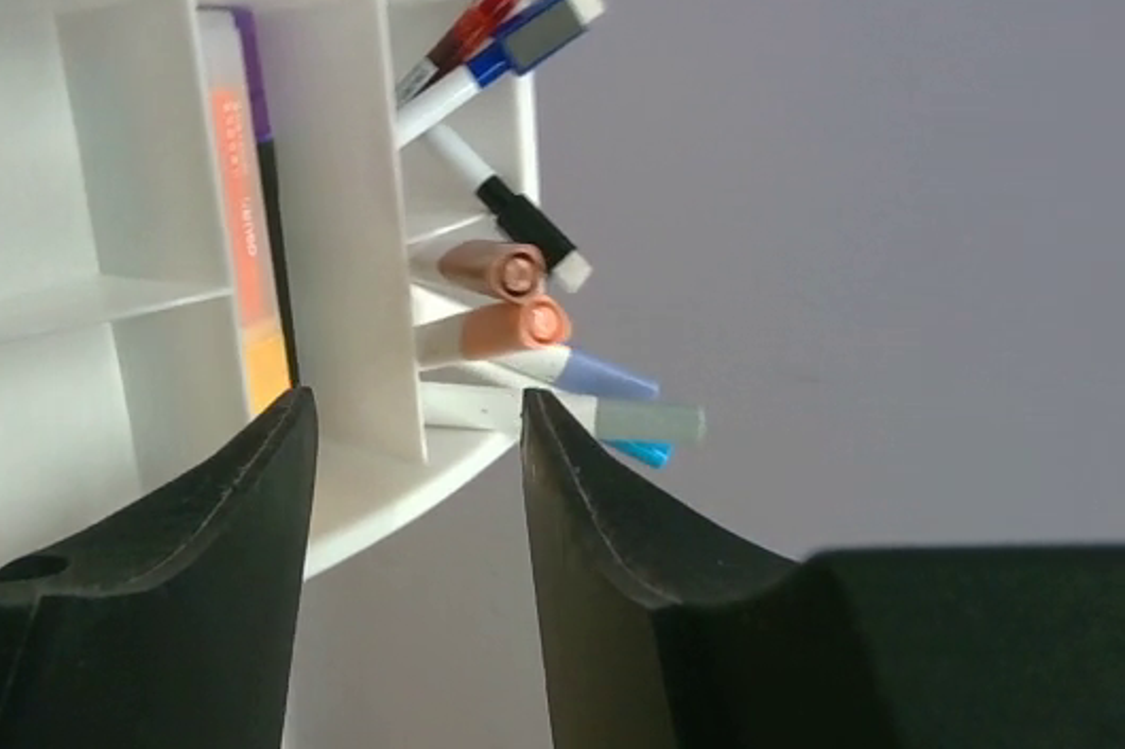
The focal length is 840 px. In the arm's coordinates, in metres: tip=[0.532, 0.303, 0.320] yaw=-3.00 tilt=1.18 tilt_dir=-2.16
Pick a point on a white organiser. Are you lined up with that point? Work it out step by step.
White organiser: at (1, 421)
Where the gripper would land if lowered straight down: (147, 371)
Gap right in the picture ~ -0.022 m
Gap up in the picture ~ -0.009 m
Picture right, in the arm's axes = (cos(yaw), sin(yaw)) = (cos(-3.00), sin(-3.00)) = (-0.990, -0.141)
Picture up, in the arm's axes = (-sin(yaw), cos(yaw)) = (0.141, -0.990)
Move = gap right * picture right + gap up * picture up = -0.022 * (-0.990, -0.141) + (-0.009) * (0.141, -0.990) = (0.021, 0.012) m
Target = tip + move = (0.532, 0.303) + (0.021, 0.012) = (0.553, 0.315) m
Distance to move = sqrt(0.021**2 + 0.012**2) = 0.024 m
Lined up (within 0.02 m)? 0.024 >= 0.02, so no
